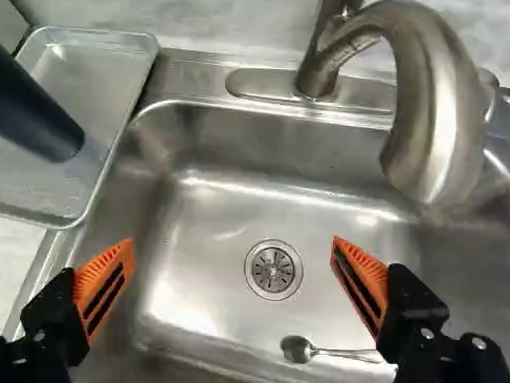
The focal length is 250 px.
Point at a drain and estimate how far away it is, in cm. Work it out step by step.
Location: (274, 271)
Edge pixels: (273, 240), (273, 300)
Span in the image = 300 - 240 = 60 px
Physical span ≈ 11.3 cm
Distance = focal length * physical span / span in the image = 250 * 11.3 / 60 = 47.1 cm
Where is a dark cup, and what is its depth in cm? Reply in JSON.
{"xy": [0, 91], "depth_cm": 24.2}
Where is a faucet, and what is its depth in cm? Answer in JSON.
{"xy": [436, 114], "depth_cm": 13.1}
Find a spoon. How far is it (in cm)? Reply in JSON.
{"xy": [296, 348], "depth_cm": 44.3}
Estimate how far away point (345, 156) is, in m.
0.419
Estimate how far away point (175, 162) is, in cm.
51.2
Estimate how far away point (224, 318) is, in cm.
47.2
